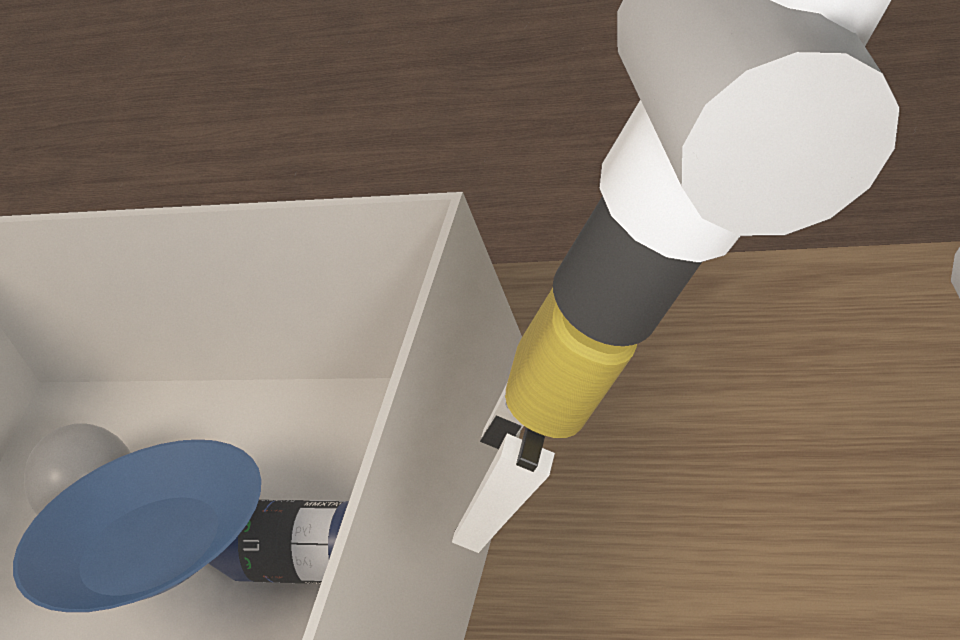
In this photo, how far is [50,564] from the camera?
43.97 inches

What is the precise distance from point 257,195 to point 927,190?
103.9cm

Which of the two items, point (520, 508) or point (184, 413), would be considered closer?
point (520, 508)

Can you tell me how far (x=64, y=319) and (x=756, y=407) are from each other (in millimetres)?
496

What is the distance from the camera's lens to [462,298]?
1089 mm

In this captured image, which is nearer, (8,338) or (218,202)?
(8,338)

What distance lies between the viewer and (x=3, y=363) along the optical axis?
1308 mm

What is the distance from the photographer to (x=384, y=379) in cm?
124.4

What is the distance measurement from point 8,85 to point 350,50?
2.239 feet

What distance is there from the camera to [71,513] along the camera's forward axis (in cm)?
115.3

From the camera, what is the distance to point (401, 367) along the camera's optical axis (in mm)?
1006

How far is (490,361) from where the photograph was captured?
1130 mm

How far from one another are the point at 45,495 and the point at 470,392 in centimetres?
29.9

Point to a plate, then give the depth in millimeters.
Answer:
(137, 526), 1140 millimeters

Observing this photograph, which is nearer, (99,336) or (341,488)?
(341,488)

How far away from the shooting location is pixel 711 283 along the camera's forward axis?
1.219m

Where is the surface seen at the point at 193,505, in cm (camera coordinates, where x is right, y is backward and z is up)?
(-18.2, -114.2, -11.8)

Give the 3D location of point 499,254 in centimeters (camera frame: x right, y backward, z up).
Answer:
(2.8, -257.2, 9.4)
